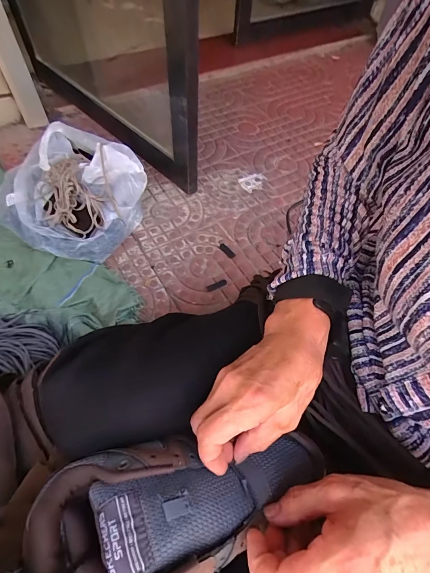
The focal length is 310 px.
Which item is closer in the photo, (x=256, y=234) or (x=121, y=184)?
(x=121, y=184)

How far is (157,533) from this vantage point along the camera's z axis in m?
0.196

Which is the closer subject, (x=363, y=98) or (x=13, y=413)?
(x=363, y=98)

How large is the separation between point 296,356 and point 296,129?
140.6cm

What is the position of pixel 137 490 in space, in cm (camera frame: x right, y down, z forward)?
(-5.2, 13.6, 21.0)

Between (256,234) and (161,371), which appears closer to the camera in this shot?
(161,371)

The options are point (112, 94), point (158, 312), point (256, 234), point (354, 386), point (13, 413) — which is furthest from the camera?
point (112, 94)

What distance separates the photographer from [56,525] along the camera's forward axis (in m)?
0.209

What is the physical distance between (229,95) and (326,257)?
1.571 m

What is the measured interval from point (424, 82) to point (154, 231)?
0.840 metres

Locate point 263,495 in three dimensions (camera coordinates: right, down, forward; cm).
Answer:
(3.7, 16.0, 24.0)

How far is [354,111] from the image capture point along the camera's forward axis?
26.5cm

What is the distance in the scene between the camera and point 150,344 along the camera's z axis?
11.48 inches

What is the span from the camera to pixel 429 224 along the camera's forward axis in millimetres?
177

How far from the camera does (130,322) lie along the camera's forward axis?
2.607 feet

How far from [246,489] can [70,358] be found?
185mm

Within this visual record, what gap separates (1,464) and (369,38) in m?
2.874

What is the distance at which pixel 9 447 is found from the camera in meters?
0.416

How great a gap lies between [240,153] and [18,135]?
83.4 cm

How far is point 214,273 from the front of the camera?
894mm

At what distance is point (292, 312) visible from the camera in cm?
26.5

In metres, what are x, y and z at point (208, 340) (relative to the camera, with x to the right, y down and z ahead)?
(-0.006, 0.052, 0.302)

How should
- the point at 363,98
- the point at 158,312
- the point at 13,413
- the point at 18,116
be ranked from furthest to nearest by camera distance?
the point at 18,116
the point at 158,312
the point at 13,413
the point at 363,98
